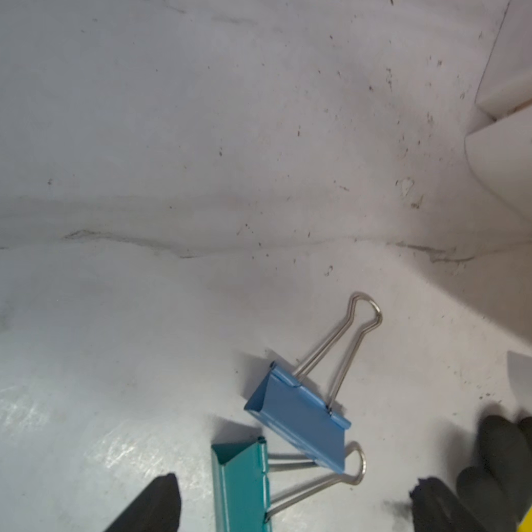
Does moving the blue metal binder clip at x=284, y=404 a short way to the left in the image take it farther from the glove at x=516, y=492?
=> Yes
If a plan requires the glove at x=516, y=492 to be right of the gripper in the camera view, is that requirement met?
=> Yes
